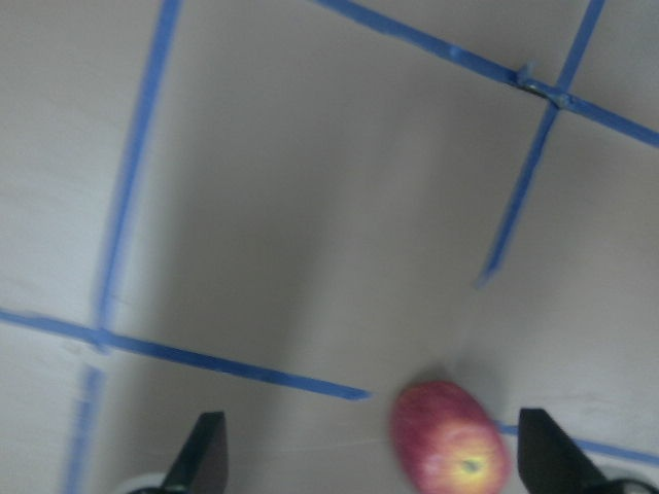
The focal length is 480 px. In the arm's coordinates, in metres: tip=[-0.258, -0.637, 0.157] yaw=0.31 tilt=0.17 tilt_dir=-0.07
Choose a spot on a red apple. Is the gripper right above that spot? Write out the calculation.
Red apple: pixel (449, 447)
Spot straight below the gripper: (313, 291)
Offset right in the image ≈ 0.075 m
Offset up in the image ≈ -0.088 m
Image right, in the arm's axes = (cos(yaw), sin(yaw)) = (cos(0.31), sin(0.31)) = (0.952, 0.305)
Image up, in the arm's axes = (-sin(yaw), cos(yaw)) = (-0.305, 0.952)
Move = offset right × image right + offset up × image up = 0.075 × (0.952, 0.305) + (-0.088) × (-0.305, 0.952) = (0.098, -0.061) m
Goal = tip + move = (-0.258, -0.637) + (0.098, -0.061) = (-0.160, -0.698) m
Distance to move = √(0.098² + (-0.061)²) = 0.115 m
Lined up (within 0.02 m)? 0.115 ≥ 0.02, so no
